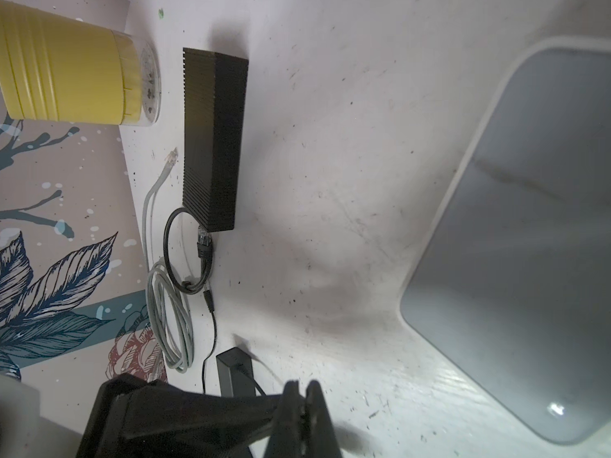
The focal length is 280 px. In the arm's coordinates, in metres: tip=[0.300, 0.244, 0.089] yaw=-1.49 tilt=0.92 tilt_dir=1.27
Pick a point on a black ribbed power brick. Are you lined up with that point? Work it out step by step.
Black ribbed power brick: pixel (215, 72)
Spot straight below the gripper: (414, 324)
Gap right in the picture ~ -0.147 m
Gap up in the picture ~ 0.143 m
Picture right, in the arm's axes = (cos(yaw), sin(yaw)) = (cos(-1.49), sin(-1.49)) = (0.081, -0.997)
Picture up, in the arm's axes = (-sin(yaw), cos(yaw)) = (0.997, 0.081)
Move = gap right * picture right + gap up * picture up = -0.147 * (0.081, -0.997) + 0.143 * (0.997, 0.081) = (0.131, 0.158) m
New position = tip + move = (0.300, 0.244) + (0.131, 0.158) = (0.431, 0.402) m
Length of the move = sqrt(0.131**2 + 0.158**2) = 0.205 m
Lined up (within 0.02 m)? 0.205 >= 0.02, so no
